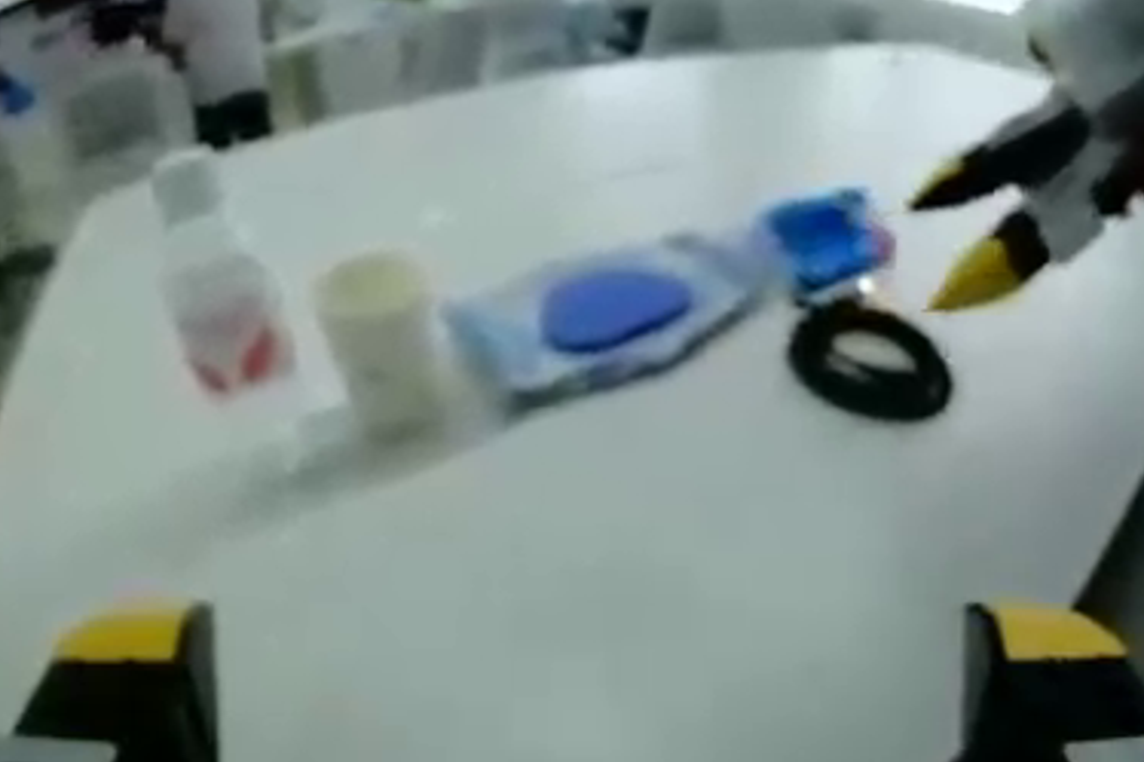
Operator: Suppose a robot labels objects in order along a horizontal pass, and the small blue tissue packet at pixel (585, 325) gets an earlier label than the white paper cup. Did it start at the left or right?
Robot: right
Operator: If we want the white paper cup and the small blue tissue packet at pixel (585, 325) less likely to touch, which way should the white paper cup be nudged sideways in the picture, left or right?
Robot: left
